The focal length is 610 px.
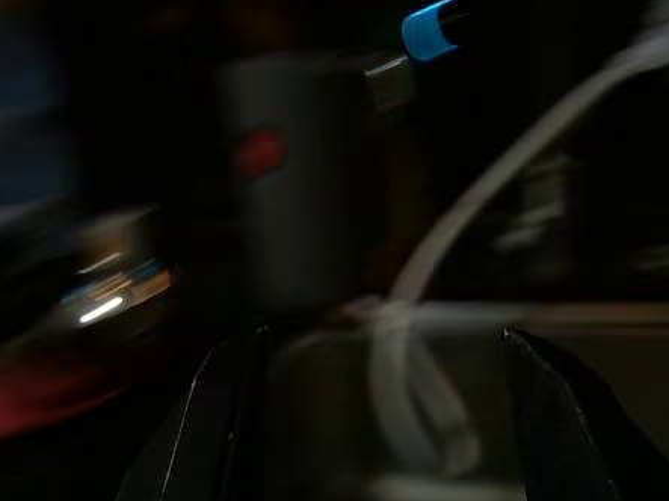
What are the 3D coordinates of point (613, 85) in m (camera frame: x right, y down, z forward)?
(0.204, -0.121, 0.445)

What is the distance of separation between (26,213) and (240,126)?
1.029 feet

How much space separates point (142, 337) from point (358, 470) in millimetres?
298

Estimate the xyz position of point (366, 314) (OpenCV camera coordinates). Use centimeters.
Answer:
(3.2, 6.5, 62.4)

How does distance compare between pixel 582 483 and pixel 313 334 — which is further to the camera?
pixel 313 334

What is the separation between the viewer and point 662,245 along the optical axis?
609mm

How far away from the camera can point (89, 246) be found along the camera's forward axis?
0.77 meters

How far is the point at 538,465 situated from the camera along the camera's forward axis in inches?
3.61

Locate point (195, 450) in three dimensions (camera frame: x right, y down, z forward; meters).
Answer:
(-0.017, 0.024, 0.074)

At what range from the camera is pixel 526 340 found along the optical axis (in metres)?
0.10

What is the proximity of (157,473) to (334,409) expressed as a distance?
21.57 inches

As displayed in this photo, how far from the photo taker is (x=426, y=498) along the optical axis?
0.61 metres

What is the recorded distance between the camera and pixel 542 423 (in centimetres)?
9.2

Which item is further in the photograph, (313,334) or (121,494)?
(313,334)

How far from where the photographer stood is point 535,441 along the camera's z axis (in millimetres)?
94

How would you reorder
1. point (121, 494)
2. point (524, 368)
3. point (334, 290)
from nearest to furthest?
point (121, 494) < point (524, 368) < point (334, 290)

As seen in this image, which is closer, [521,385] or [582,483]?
[582,483]

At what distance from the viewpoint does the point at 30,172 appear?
750mm

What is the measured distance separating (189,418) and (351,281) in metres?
0.53

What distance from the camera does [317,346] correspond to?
23.68 inches

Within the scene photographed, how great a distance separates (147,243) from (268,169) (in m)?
0.28

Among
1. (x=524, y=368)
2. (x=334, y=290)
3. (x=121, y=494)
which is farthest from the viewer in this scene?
(x=334, y=290)
